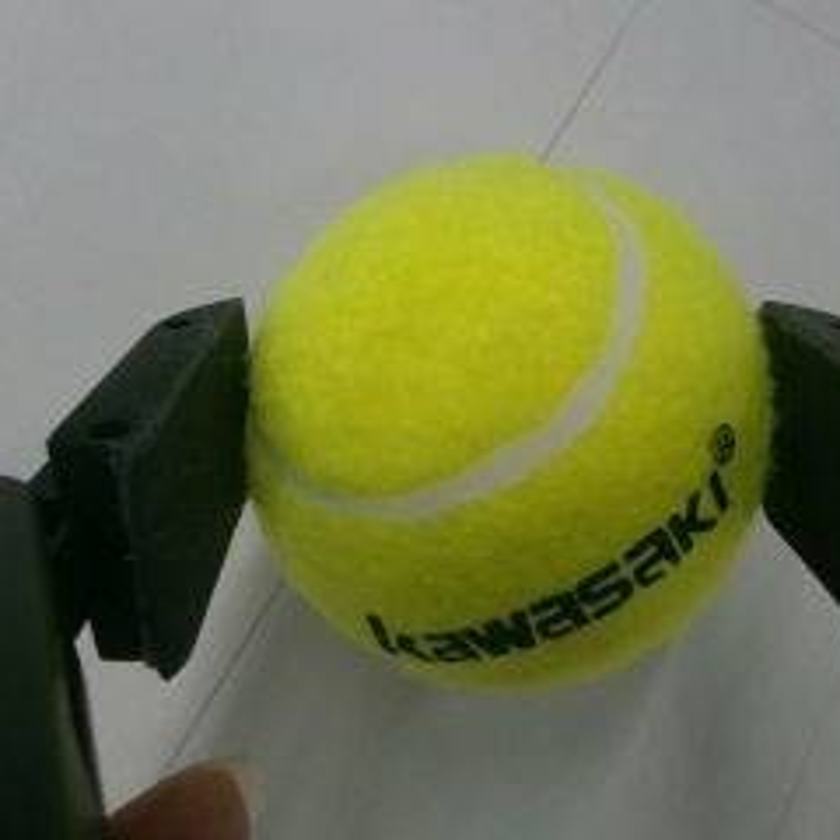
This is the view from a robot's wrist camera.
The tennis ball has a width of two inches.
